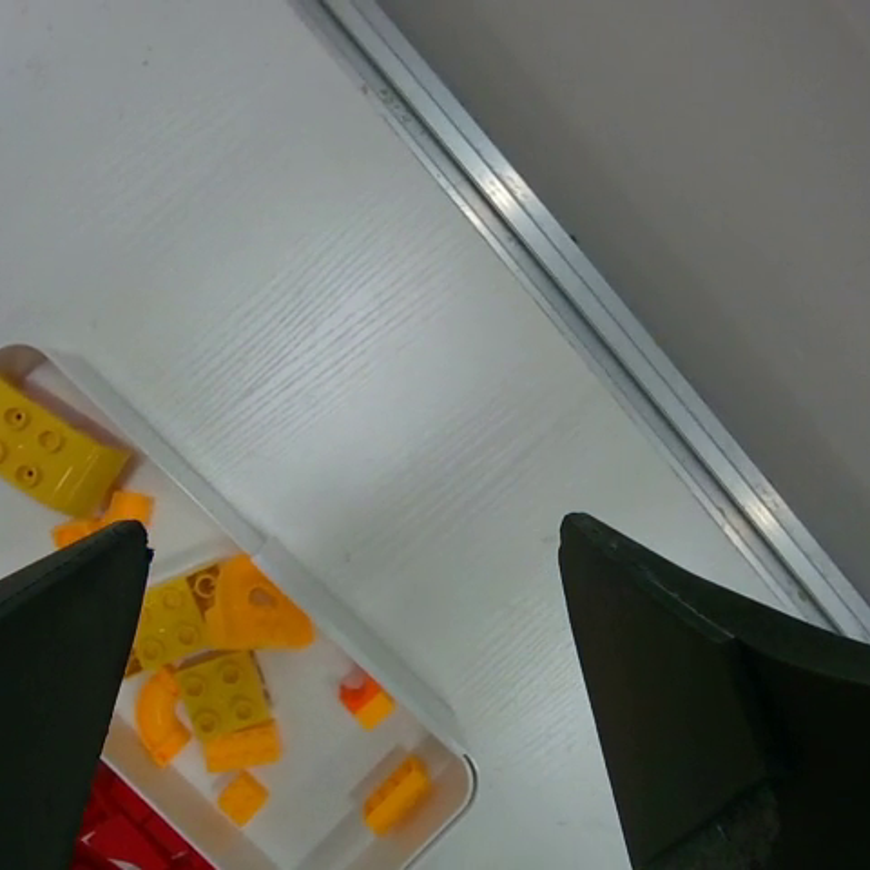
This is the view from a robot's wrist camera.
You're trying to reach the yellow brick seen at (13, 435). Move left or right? For the yellow brick seen at (13, 435), it's left.
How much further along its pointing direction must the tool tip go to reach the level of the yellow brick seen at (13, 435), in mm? 98 millimeters more.
